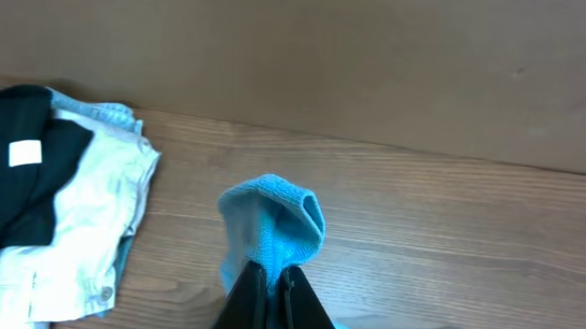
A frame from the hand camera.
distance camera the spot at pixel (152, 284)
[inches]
18.0 in.
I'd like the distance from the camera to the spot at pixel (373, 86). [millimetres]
That's 423 mm.
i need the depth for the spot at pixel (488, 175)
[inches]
22.5 in, roughly.
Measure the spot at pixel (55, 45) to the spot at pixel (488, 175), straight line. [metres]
Roughly 0.652 m in a straight line.
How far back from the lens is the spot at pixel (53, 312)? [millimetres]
That's 367 mm.
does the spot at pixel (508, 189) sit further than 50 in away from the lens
no
